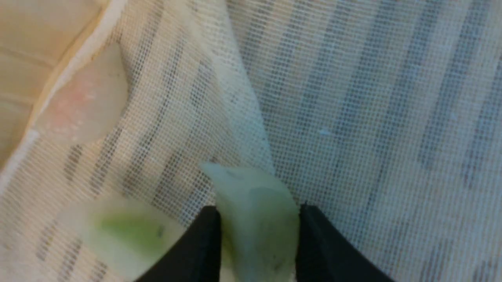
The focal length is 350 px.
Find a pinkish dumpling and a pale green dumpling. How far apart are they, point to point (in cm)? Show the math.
Pinkish dumpling: pixel (84, 106), depth ~ 12.8 cm
Pale green dumpling: pixel (249, 192), depth ~ 11.5 cm
Offset in the image plane ~ 6.6 cm
Depth offset = 12.8 - 11.5 = 1.3 cm
Total distance = sqrt(offset in the image plane**2 + depth offset**2) = sqrt(6.6**2 + 1.3**2) = 6.7 cm
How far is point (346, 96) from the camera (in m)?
0.113
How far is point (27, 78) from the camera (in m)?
0.132
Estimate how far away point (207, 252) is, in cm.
8.9
